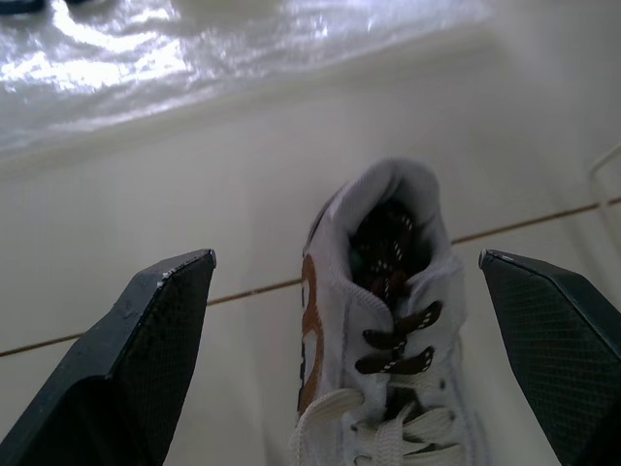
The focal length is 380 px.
**Question:** Tell me which of the spot at pixel column 261, row 312 and the spot at pixel column 572, row 447 sits nearer to the lens. Tell me briefly.
**Answer:** the spot at pixel column 572, row 447

**Question:** Please tell me the depth of the spot at pixel column 430, row 53 as seen from the camera. Tell me briefly.
**Answer:** Approximately 23.7cm.

**Question:** please estimate depth for the spot at pixel column 186, row 326
Tell me briefly.
**Answer:** Maybe 8.0cm.

**Question:** From this vantage point, how far off is the spot at pixel column 51, row 100? Answer in a sentence.
**Answer:** I'd estimate 21.8cm.

